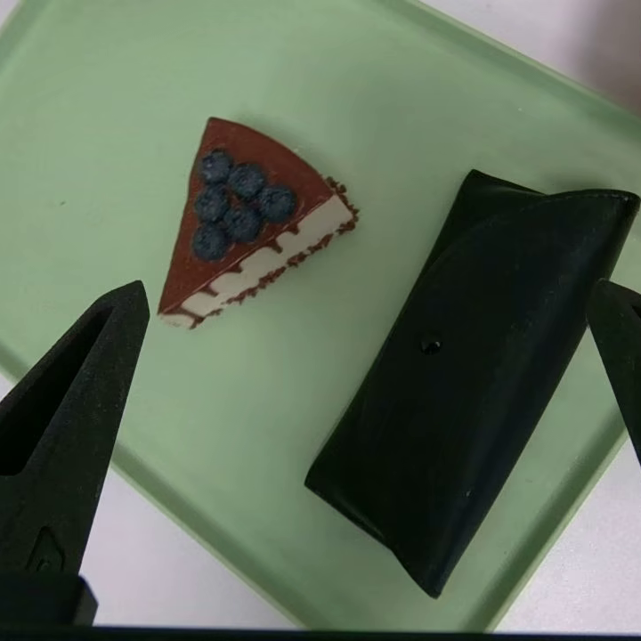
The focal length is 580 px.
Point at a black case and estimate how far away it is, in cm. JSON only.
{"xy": [416, 459], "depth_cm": 22.5}
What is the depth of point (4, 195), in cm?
31.7
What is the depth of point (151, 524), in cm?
27.8
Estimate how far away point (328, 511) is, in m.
0.263
